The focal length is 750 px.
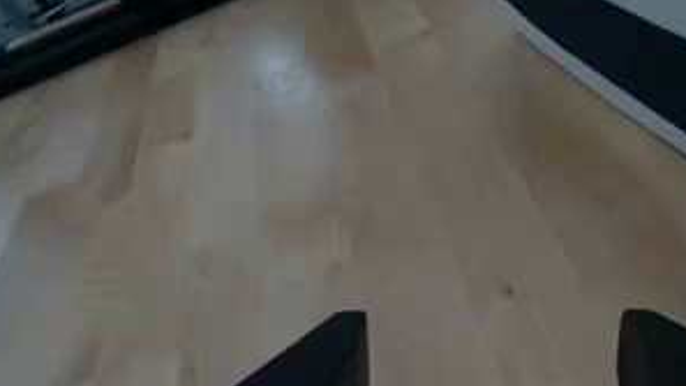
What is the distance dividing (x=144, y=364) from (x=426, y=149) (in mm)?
175

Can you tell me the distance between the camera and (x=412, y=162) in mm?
392

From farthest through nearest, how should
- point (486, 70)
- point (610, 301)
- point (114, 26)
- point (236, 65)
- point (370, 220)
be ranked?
point (114, 26)
point (236, 65)
point (486, 70)
point (370, 220)
point (610, 301)

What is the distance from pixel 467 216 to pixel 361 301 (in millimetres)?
63

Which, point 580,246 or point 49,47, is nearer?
point 580,246

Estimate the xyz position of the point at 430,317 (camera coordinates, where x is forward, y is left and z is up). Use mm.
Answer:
(299, -36, -50)

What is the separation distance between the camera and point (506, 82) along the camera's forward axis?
1.377 ft

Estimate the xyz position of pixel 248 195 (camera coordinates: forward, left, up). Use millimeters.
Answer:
(429, 52, -2)

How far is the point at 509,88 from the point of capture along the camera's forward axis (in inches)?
16.31

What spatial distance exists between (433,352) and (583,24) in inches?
6.04

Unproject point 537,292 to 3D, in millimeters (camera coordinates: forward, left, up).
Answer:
(287, -77, -39)

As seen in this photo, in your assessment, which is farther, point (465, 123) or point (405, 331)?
point (465, 123)

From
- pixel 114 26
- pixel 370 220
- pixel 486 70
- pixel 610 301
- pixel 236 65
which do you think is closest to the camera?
pixel 610 301

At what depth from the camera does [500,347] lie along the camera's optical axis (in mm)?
273

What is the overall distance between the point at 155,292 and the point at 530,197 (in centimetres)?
19.2

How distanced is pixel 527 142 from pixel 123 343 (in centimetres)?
21.8

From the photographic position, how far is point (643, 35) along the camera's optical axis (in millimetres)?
260

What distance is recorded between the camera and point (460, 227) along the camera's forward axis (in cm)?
33.6

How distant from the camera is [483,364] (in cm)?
27.0

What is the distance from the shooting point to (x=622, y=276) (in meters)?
0.276

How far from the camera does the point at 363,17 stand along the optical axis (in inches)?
22.66

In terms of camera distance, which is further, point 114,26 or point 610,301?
point 114,26

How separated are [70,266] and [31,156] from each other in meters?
0.195
